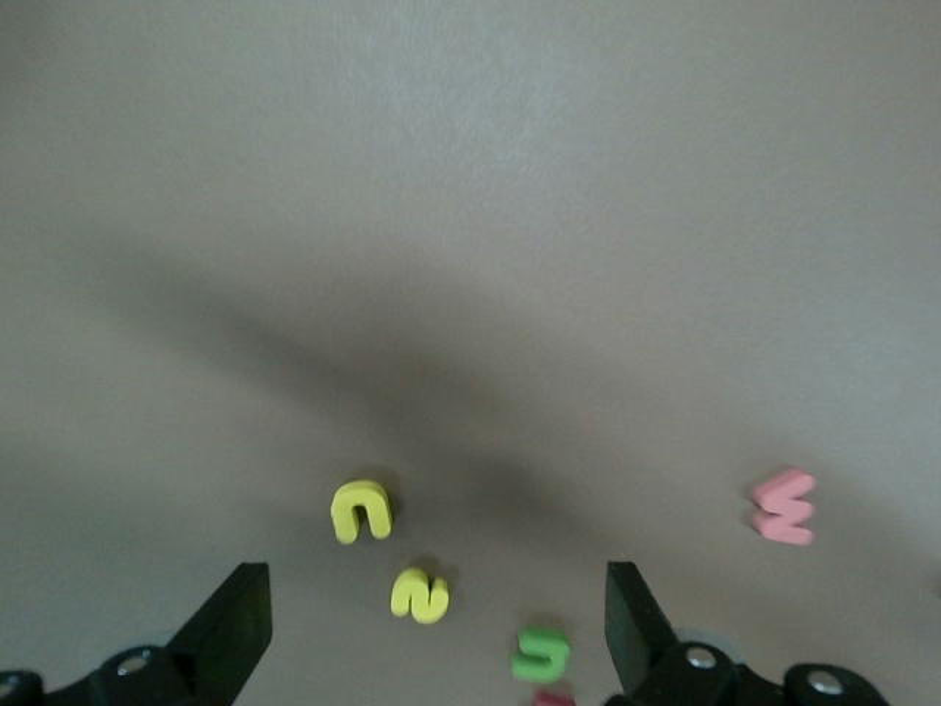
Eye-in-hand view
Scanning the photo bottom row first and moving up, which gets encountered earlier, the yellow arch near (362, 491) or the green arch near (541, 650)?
The green arch.
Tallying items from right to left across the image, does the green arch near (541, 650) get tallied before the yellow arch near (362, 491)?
Yes.
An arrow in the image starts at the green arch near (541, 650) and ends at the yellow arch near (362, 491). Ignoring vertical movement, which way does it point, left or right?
Left.
